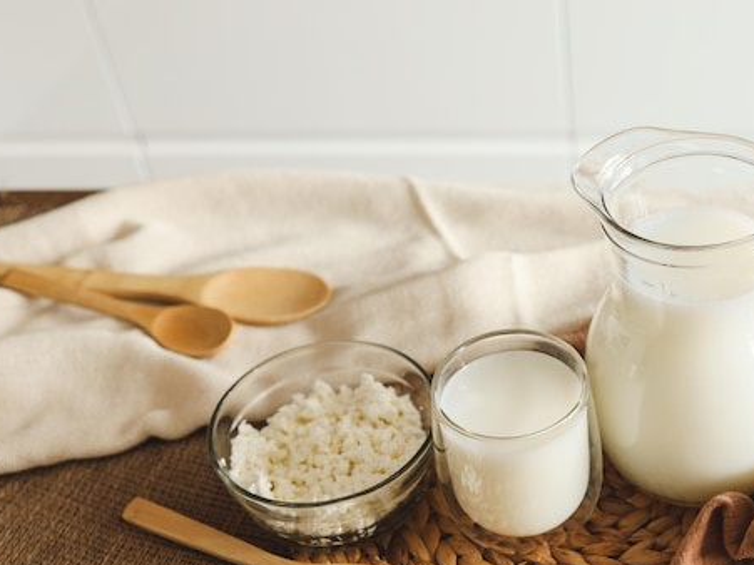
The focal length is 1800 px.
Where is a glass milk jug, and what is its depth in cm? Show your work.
Pixel: (708, 313)
Edges: (684, 132), (728, 490)
Span in the image = √((728 - 684)² + (490 - 132)²) = 361 px
Actual span ≈ 19.2 cm
Depth = focal length × actual span / span in the image = 1800 × 19.2 / 361 = 95.7 cm
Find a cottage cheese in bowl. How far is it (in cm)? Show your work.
Pixel: (326, 442)
Edges: (218, 473), (428, 412)
Span in the image = √((428 - 218)² + (473 - 412)²) = 219 px
Actual span ≈ 12.7 cm
Depth = focal length × actual span / span in the image = 1800 × 12.7 / 219 = 104.4 cm
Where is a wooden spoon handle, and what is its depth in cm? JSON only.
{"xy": [206, 539], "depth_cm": 103.7}
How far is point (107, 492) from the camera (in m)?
1.096
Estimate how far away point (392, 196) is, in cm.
128.9
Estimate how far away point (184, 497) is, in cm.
108.2
